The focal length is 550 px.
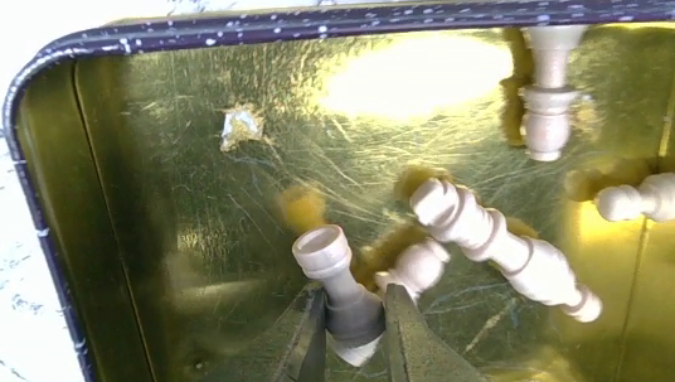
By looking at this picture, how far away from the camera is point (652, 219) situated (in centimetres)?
16.9

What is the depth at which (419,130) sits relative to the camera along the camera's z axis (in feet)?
0.504

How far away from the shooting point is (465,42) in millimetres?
148

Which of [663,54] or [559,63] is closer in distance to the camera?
[559,63]

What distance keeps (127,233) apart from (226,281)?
0.029 meters

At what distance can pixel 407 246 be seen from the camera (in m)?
0.165

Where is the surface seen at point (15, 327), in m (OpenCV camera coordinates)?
(-0.087, 0.037, 0.152)

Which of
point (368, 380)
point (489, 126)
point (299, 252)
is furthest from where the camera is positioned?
point (368, 380)

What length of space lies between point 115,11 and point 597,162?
14.3 cm

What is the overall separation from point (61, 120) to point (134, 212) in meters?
0.038

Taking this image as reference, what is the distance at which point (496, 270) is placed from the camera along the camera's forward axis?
0.576 feet

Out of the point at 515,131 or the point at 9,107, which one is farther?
the point at 515,131

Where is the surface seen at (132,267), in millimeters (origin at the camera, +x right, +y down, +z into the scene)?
(-54, 21, 148)

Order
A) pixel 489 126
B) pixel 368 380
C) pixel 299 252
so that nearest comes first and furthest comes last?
pixel 299 252
pixel 489 126
pixel 368 380

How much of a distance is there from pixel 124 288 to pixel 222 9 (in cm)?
7.4

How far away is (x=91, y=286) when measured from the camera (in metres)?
0.111

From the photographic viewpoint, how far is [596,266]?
0.184 meters

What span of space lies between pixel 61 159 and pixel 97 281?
0.089 ft

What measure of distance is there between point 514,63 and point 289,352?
10.5cm

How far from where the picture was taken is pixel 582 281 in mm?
185

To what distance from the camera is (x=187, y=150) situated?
0.466 feet

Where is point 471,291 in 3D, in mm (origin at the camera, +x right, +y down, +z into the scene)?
(45, 34, 176)
